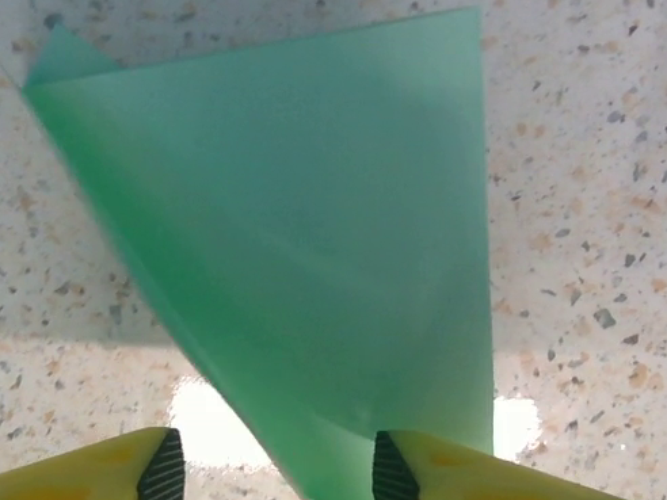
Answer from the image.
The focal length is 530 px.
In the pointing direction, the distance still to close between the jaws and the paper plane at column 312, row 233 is 2.7 cm.
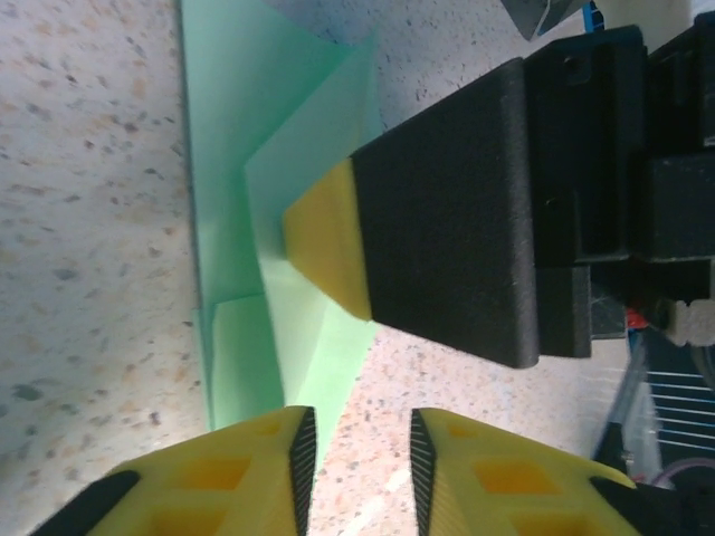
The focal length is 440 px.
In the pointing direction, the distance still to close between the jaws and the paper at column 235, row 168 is 6.6 cm.
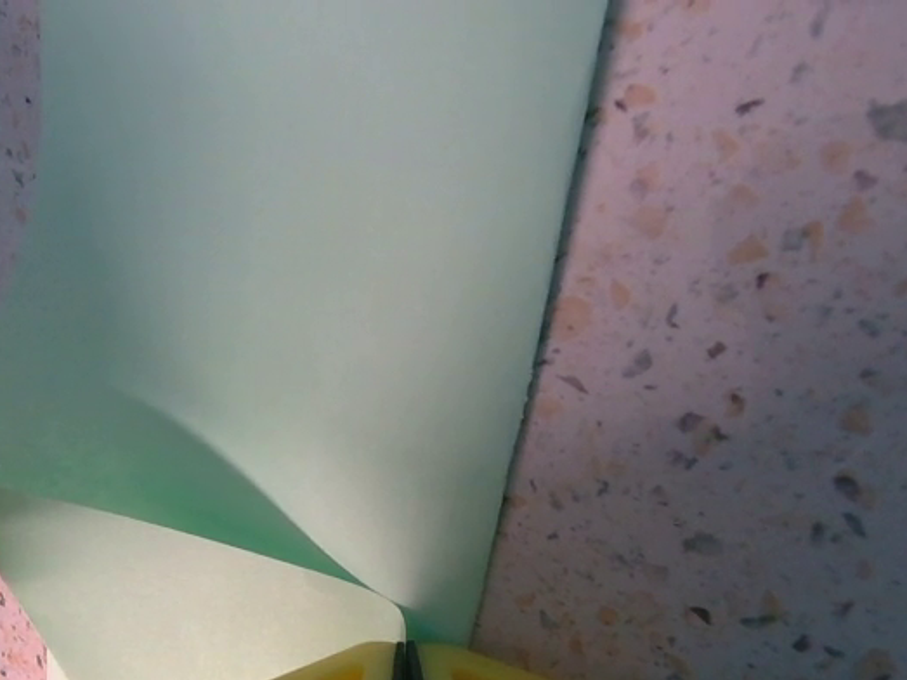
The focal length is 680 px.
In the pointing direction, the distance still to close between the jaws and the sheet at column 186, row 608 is 2.6 cm.
